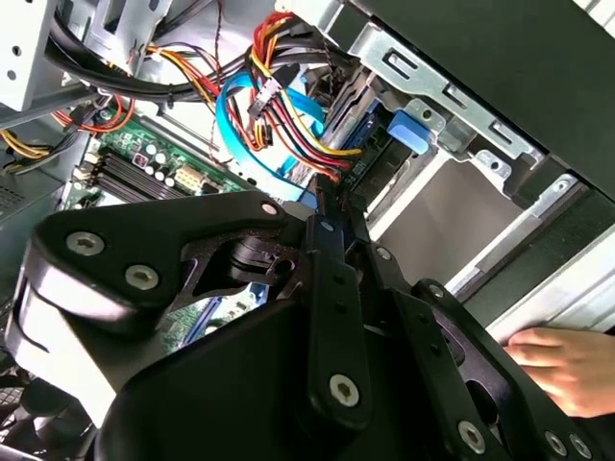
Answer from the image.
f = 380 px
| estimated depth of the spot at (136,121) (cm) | 31.1 |
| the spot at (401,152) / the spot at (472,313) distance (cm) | 8.0 |
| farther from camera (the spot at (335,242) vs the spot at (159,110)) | spot at (159,110) |
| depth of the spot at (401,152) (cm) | 16.2 |
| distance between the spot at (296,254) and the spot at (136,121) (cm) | 25.6 |
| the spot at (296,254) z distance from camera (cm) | 11.6 |
